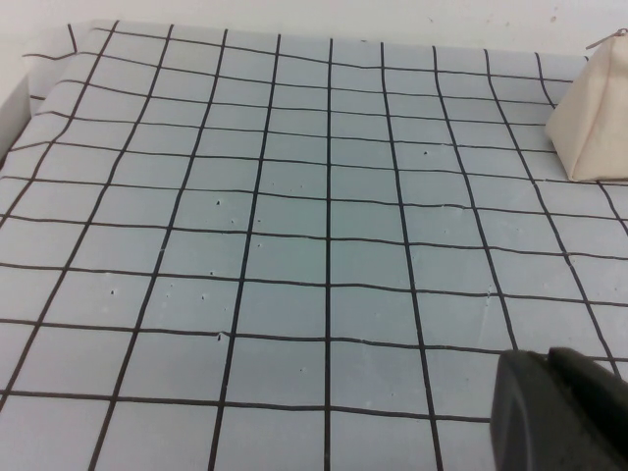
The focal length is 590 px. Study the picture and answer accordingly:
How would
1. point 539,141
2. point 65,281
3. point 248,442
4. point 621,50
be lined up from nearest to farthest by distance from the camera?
point 248,442 → point 65,281 → point 621,50 → point 539,141

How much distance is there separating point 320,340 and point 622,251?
0.698 feet

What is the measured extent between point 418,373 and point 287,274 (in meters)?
0.095

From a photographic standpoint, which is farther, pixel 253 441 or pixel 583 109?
pixel 583 109

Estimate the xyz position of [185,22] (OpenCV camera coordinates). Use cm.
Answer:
(-11.5, -20.5, 55.2)

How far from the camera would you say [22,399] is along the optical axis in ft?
0.905

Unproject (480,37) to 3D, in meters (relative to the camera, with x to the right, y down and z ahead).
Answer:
(0.162, -0.196, 0.569)

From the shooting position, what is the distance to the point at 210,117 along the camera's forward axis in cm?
46.6

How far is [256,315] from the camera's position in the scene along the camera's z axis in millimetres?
321

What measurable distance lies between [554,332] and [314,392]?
0.140 meters

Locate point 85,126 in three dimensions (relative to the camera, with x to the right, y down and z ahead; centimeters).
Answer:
(-16.6, -8.7, 44.3)

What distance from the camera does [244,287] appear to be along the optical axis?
13.25 inches

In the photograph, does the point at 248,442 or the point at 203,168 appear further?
the point at 203,168

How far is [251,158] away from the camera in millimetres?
429

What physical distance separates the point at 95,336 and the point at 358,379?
5.34 inches

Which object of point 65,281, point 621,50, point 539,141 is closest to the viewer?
point 65,281

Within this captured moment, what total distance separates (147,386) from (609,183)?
1.158 feet

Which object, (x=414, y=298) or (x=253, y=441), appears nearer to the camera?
(x=253, y=441)

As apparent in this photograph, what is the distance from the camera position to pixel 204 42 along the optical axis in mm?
540

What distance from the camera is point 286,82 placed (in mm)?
513

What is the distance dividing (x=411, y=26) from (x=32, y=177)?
36.2 centimetres

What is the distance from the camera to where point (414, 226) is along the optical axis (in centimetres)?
38.7

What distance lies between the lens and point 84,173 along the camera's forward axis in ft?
1.320
